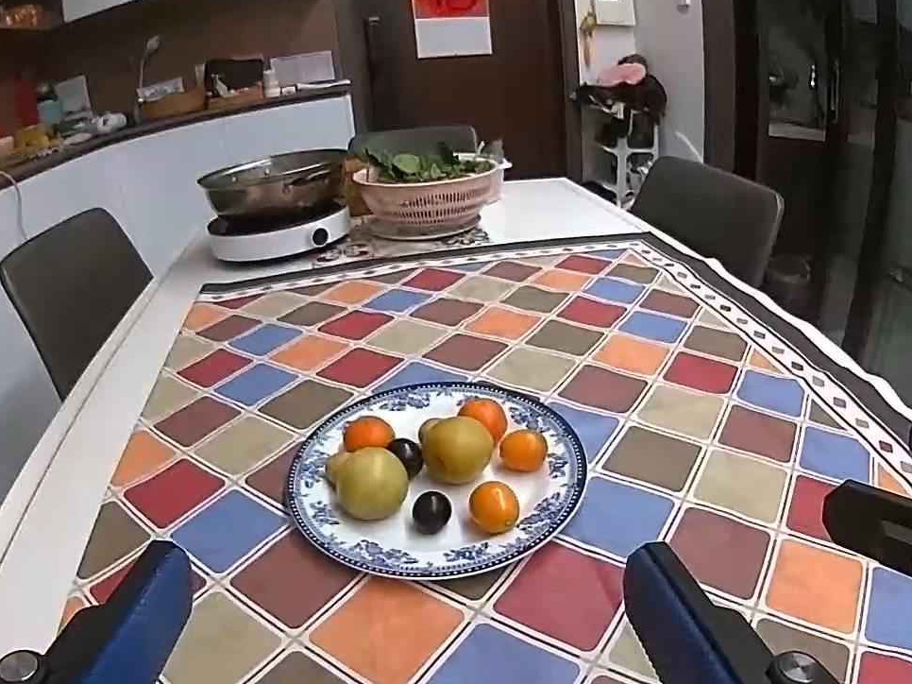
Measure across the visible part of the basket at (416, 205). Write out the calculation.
True size: about 21.9 cm
Edges: (364, 202), (497, 197)
Size in pixels = sqrt((497 - 364)^2 + (202 - 197)^2) = 133 px
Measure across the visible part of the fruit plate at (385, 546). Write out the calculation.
True size: about 21.6 cm
Edges: (287, 480), (585, 480)
Size in pixels = 585 - 287 = 298 px
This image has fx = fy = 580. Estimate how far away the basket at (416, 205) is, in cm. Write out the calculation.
Distance = focal length * true size / size in pixels = 580 * 21.9 / 133 = 95.5 cm
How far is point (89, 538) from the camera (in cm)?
39.6
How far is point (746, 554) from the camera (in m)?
0.323
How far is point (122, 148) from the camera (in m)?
1.804
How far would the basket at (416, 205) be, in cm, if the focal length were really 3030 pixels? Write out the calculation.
Distance = focal length * true size / size in pixels = 3030 * 21.9 / 133 = 498.9 cm
